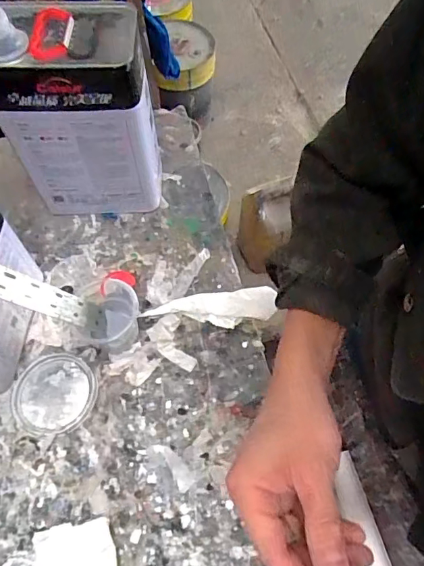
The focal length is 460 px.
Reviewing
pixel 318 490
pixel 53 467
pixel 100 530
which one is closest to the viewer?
pixel 318 490

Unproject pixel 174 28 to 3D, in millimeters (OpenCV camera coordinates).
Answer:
(-129, -877, 1531)

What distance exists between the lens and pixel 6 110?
19.96 inches

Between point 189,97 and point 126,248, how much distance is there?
109.5 cm

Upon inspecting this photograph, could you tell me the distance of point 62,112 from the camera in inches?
19.98

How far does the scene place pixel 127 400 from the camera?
55.9 centimetres

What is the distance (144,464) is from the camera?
0.527 m

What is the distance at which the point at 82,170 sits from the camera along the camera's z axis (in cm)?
58.9

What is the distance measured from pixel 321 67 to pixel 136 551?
6.030 feet

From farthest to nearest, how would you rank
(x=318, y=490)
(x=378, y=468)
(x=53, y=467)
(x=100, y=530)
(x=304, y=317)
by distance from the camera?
(x=378, y=468)
(x=53, y=467)
(x=100, y=530)
(x=304, y=317)
(x=318, y=490)

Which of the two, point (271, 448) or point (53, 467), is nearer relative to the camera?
point (271, 448)

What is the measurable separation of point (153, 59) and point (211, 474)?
34.41 inches

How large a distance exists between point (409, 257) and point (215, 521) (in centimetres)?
33.9

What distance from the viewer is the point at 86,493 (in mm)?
517

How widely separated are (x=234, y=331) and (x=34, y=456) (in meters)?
0.264

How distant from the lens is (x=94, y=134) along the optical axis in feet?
1.772

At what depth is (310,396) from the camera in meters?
0.311

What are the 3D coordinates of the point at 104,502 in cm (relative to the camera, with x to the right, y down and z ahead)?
(-11.1, 22.9, 51.2)

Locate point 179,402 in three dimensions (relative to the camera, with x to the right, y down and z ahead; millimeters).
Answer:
(-37, 139, 558)

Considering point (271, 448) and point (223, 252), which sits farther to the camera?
point (223, 252)

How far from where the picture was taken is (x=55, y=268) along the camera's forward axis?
2.123 feet

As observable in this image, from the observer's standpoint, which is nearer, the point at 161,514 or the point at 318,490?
the point at 318,490

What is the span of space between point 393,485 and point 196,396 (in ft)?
0.880
